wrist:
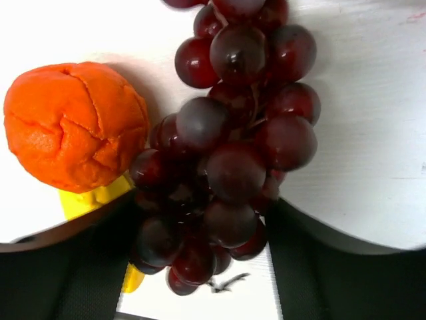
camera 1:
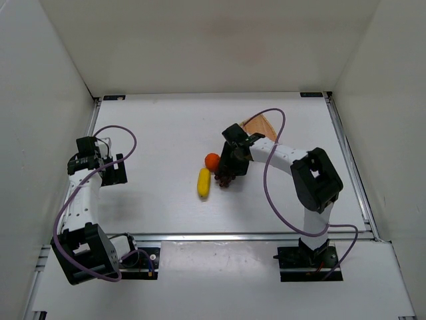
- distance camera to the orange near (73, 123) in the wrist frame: 11.0 cm
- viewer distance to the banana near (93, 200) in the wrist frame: 16.6 cm
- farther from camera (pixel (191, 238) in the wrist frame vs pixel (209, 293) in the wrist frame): pixel (209, 293) in the wrist frame
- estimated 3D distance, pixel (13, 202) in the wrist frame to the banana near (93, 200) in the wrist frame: 16.0 cm
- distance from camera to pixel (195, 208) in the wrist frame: 11.6 cm
